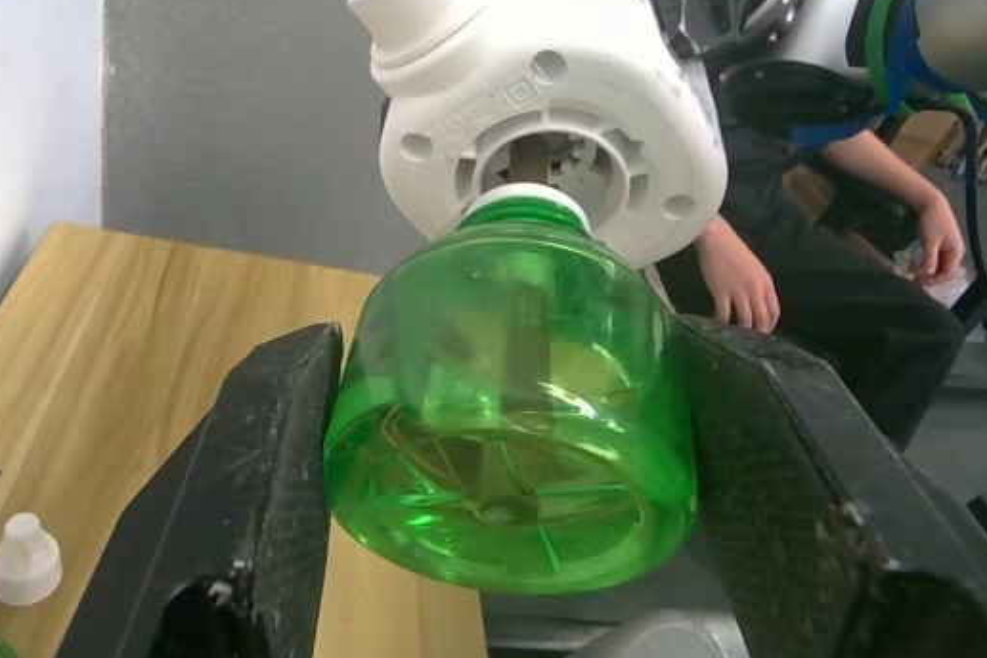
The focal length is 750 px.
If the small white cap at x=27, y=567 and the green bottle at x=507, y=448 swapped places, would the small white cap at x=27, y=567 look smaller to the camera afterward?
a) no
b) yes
a
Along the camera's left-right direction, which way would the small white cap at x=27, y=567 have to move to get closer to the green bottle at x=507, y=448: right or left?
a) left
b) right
b
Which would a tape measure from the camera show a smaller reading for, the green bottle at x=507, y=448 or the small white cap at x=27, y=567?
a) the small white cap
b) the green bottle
b
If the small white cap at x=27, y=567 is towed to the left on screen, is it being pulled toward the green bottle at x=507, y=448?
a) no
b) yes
a
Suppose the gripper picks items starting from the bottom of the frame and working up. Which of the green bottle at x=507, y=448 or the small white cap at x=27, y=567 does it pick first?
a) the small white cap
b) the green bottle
a
